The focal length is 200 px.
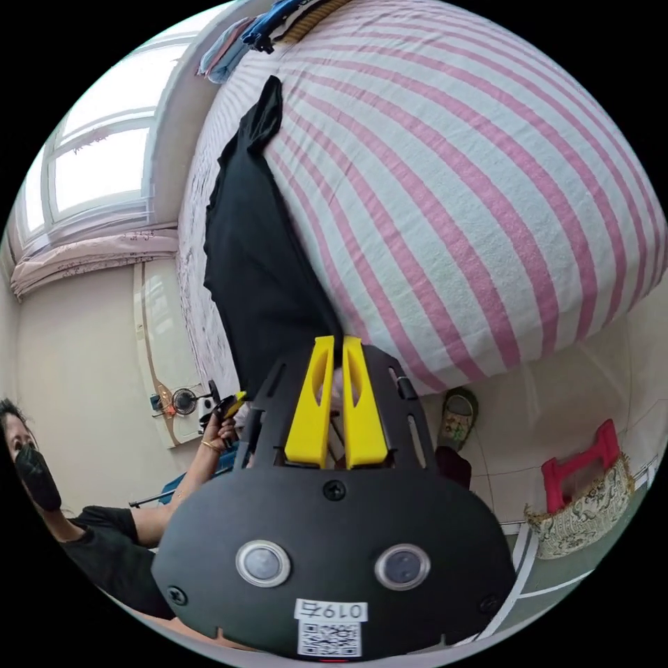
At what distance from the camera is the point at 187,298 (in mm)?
1385

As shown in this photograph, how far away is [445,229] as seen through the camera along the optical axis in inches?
4.25

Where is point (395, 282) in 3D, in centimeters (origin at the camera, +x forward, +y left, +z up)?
(14.7, -4.8, 4.1)

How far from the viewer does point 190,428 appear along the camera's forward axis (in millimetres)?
1313

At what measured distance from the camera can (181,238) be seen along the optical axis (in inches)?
55.05

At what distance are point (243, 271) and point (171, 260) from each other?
2.378 metres

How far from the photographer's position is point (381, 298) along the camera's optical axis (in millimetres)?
161

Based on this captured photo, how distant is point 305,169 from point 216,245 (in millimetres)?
463

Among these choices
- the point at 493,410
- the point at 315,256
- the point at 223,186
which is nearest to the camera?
the point at 315,256

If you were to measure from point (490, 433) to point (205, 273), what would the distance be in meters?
1.410

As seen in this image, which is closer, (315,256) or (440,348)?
(440,348)

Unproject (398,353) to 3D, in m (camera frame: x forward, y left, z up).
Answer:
(0.164, -0.056, -0.017)

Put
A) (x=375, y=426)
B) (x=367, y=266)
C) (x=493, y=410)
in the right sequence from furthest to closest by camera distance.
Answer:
1. (x=493, y=410)
2. (x=367, y=266)
3. (x=375, y=426)

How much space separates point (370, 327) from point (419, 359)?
2.06 inches

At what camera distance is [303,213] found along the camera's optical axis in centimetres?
22.6

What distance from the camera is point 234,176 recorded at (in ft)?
1.155

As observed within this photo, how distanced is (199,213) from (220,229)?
0.534m

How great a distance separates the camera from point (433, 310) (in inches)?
5.17

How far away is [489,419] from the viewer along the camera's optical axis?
0.605m

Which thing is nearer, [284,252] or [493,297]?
[493,297]

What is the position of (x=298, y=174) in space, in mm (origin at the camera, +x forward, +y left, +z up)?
(213, 49, 217)

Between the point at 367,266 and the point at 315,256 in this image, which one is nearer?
the point at 367,266

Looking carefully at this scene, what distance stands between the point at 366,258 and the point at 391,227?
3.5cm
